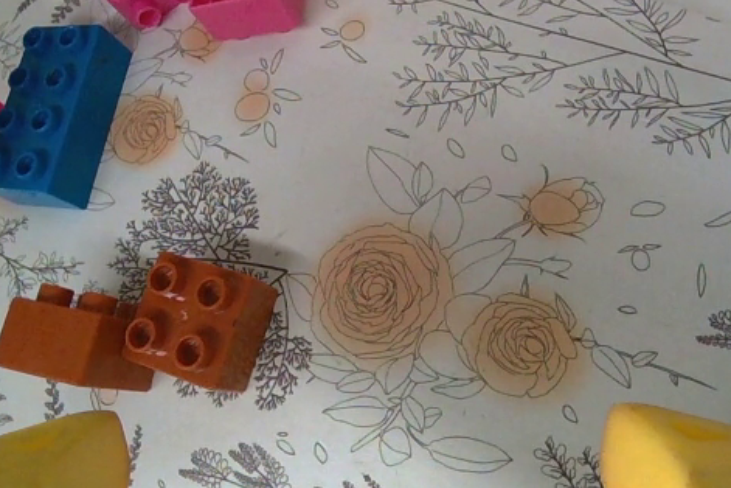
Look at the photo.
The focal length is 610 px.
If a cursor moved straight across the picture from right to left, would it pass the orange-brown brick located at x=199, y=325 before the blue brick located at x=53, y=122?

yes

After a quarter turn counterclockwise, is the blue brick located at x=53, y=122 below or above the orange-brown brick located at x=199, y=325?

below

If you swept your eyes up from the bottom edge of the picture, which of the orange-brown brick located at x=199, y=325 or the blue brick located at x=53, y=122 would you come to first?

the orange-brown brick

